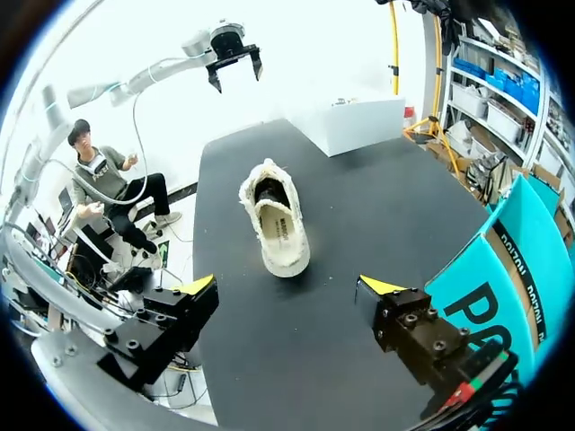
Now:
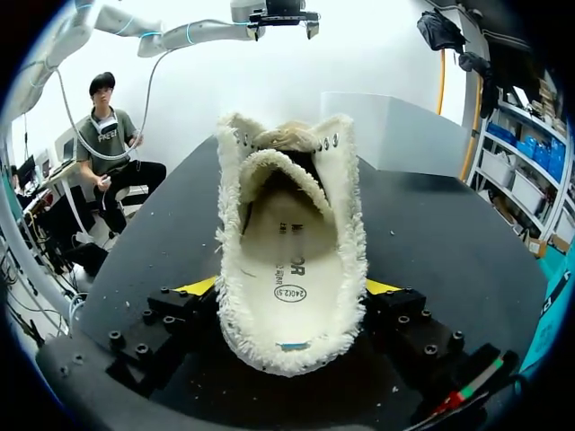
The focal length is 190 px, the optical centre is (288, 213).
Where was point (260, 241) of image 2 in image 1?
[269, 230]
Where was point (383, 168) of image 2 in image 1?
[333, 154]
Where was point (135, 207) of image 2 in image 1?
[147, 219]
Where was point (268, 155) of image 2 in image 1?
[261, 203]
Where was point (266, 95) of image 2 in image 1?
[233, 84]
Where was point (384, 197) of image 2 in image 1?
[332, 180]
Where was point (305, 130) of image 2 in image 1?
[275, 169]
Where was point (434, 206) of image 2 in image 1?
[369, 177]
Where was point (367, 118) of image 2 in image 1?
[317, 118]
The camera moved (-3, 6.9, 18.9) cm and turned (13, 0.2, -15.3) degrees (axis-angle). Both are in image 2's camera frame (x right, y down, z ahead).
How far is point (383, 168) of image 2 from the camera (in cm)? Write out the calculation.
Same point in image 1: (333, 154)
Lens distortion: too large to triangulate
Depth by eye ≈ 31.4 cm
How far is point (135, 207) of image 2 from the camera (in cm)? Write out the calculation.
Same point in image 1: (147, 219)
Lens distortion: too large to triangulate
Depth by eye ≈ 146.3 cm
